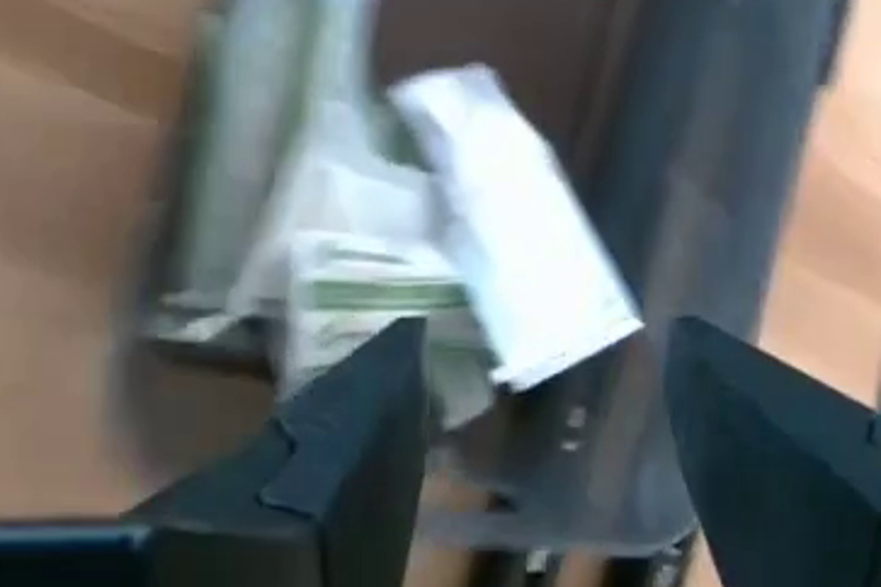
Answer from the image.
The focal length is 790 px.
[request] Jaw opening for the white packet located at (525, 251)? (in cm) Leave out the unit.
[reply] 3.8
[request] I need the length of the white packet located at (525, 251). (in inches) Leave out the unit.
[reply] 3.4
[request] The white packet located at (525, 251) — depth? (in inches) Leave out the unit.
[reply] 8.0
